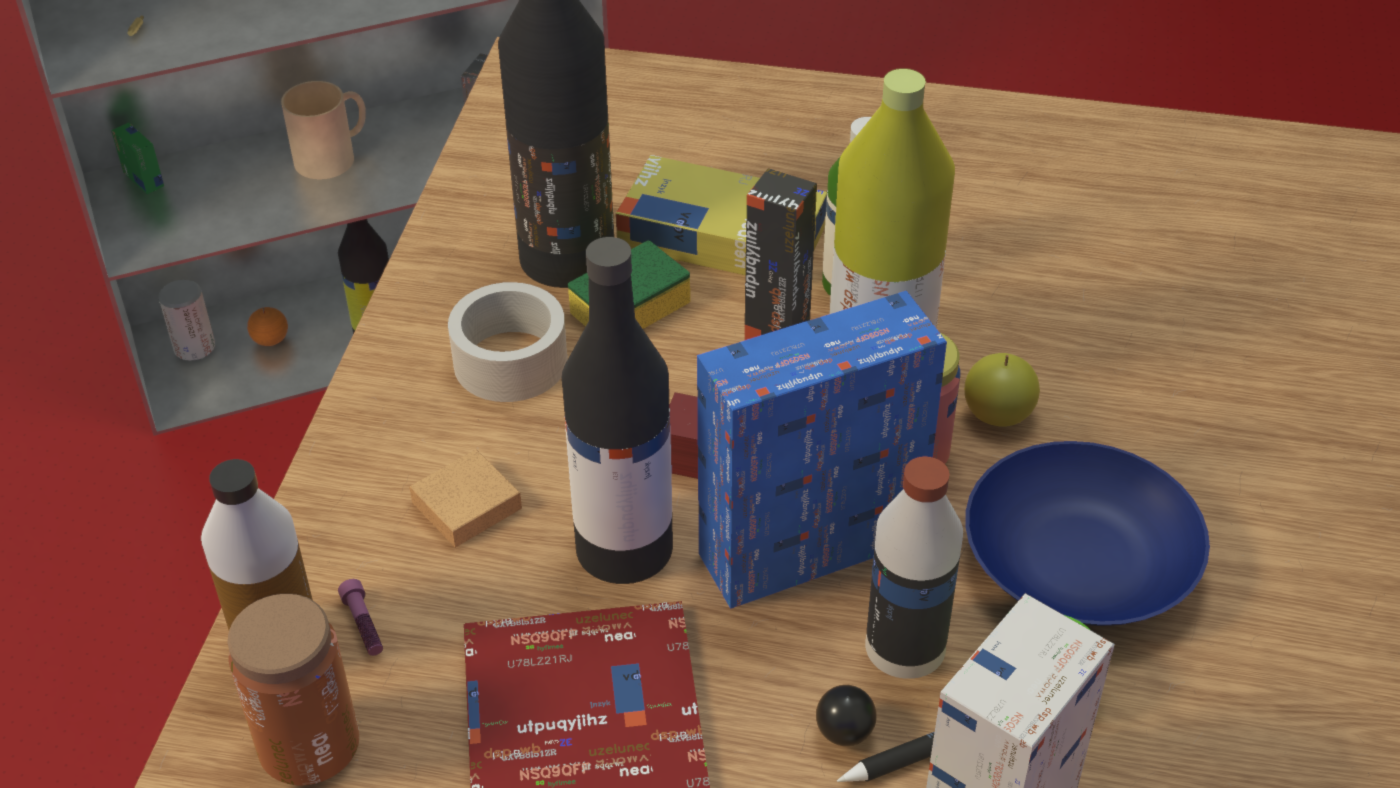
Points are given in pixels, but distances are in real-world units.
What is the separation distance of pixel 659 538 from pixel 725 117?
1.927ft

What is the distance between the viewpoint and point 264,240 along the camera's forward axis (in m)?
2.626

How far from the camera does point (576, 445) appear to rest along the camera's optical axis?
4.245 ft

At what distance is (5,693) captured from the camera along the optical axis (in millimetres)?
2453

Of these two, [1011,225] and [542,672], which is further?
[1011,225]

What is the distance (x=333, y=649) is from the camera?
1.199m

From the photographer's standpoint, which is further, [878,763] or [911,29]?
[911,29]

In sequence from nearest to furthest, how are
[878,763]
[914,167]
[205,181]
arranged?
[878,763] < [914,167] < [205,181]

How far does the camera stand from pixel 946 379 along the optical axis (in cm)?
138.8

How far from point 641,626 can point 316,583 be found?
0.838 feet

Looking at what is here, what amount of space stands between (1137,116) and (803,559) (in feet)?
2.283

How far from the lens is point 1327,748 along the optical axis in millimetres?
1276

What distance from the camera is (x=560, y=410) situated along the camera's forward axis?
1517mm

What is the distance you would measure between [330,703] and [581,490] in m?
0.240

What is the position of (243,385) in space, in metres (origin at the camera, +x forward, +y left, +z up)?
(2.862, 0.722, 0.013)

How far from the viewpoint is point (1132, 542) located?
55.33 inches

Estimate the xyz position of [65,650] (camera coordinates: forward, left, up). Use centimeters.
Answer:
(250.3, 87.8, -35.5)

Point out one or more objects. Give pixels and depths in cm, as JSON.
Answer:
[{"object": "bottle", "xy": [914, 574], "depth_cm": 123.7}, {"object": "bowl", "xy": [1087, 532], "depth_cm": 141.3}]
